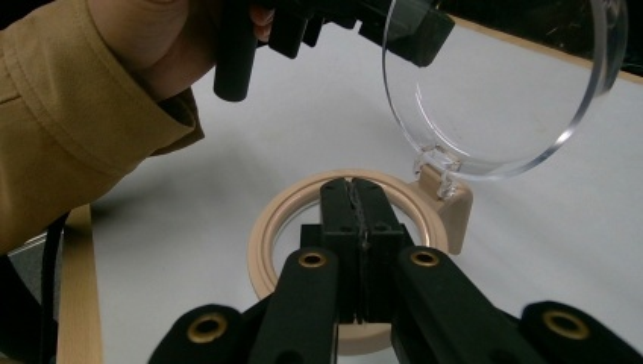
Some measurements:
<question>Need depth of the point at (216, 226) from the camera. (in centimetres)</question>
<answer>26.2 centimetres</answer>
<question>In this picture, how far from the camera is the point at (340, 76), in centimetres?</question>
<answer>39.8 centimetres</answer>
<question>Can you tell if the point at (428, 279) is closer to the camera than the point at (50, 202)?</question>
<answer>yes</answer>
